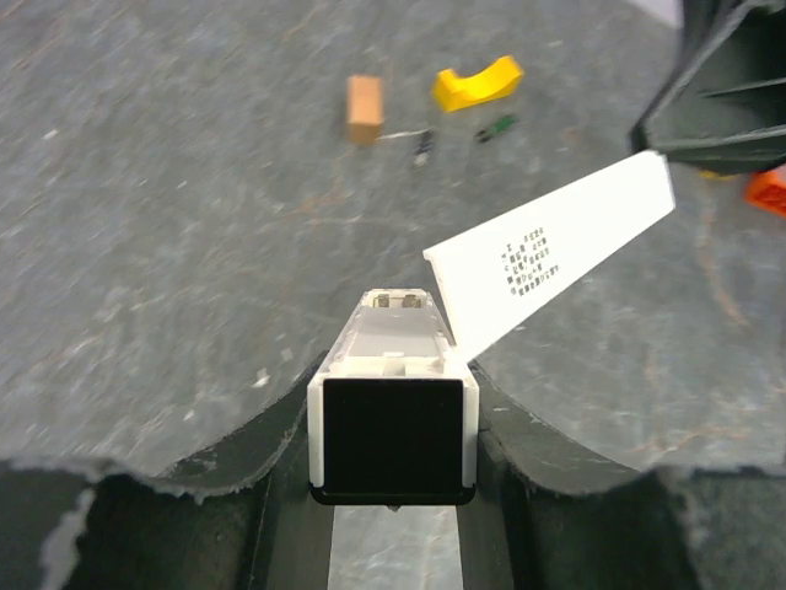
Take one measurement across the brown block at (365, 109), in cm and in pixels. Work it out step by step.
True size ≈ 5.7 cm
Endpoints: (365, 75), (365, 144)
Size in the image = 144 − 75 = 69 px
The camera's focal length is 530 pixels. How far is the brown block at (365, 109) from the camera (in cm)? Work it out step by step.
Distance from the camera = focal length × true size / size in the image = 530 × 5.7 / 69 = 43.8 cm
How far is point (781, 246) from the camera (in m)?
0.491
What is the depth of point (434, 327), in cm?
13.1
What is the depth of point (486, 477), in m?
0.087
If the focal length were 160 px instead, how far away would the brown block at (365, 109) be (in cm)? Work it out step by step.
Distance from the camera = focal length × true size / size in the image = 160 × 5.7 / 69 = 13.2 cm
